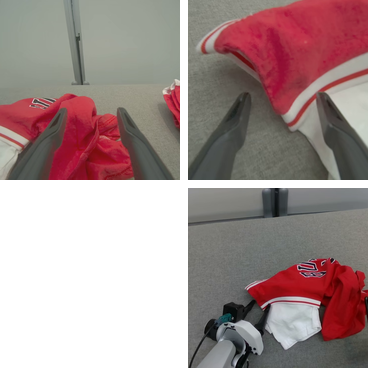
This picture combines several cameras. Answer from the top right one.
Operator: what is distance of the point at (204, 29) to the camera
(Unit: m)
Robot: 0.158 m.
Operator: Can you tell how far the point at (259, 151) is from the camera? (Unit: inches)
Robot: 4.3 in.
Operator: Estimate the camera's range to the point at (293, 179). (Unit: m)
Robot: 0.104 m.
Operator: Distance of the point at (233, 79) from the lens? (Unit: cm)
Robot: 13.4 cm.
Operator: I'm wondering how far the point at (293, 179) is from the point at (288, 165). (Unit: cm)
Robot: 0.8 cm.
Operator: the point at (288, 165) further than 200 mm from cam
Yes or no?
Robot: No.
